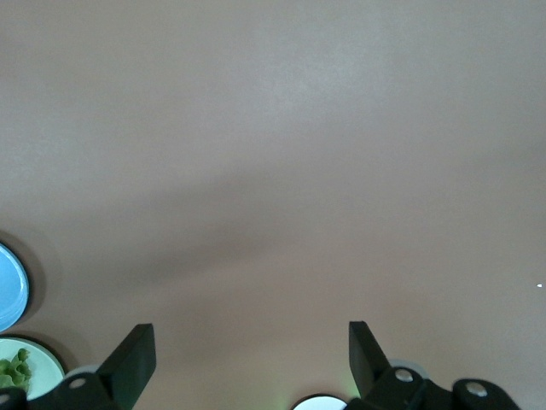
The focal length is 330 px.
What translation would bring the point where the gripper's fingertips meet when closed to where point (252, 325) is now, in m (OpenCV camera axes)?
(-0.033, 0.170, 0.469)

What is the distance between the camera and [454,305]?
0.636 metres

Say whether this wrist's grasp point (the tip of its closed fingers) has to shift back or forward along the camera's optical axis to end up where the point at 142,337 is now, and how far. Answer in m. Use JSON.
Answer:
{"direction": "back", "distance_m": 0.029}

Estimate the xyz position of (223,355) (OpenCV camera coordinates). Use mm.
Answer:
(-101, 294, 647)

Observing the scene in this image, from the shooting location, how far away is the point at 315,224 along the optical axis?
58.9 cm

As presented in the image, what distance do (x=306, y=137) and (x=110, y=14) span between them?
358mm

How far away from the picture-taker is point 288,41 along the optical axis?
0.517 metres

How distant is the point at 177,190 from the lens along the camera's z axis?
0.568m

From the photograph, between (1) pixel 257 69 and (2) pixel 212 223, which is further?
(2) pixel 212 223

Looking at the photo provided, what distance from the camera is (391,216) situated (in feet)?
1.937

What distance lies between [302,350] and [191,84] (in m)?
0.531

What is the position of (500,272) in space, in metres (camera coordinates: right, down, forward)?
(0.429, 0.127, 0.623)

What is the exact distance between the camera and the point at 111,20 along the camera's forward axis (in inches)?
19.82

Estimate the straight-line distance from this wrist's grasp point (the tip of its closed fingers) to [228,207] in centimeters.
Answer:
42.4

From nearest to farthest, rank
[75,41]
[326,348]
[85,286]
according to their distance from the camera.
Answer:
[75,41] < [85,286] < [326,348]

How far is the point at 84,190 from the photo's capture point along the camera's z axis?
1.848 ft

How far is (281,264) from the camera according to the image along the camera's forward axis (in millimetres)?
606

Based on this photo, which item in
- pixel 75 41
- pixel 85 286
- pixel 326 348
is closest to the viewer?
pixel 75 41

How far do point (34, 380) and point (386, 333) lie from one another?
69.1 cm

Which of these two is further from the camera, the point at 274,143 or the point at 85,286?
the point at 85,286

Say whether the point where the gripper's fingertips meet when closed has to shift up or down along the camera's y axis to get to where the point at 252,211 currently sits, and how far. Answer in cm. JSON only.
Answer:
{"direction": "up", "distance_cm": 5.1}

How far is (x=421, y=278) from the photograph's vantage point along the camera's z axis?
62.1 centimetres

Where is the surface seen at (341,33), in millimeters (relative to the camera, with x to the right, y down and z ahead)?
(105, -272, 517)

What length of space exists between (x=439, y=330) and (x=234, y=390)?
430mm

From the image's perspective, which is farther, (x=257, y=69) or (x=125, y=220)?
(x=125, y=220)

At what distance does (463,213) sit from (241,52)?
1.563 ft

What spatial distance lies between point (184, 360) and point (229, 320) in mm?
126
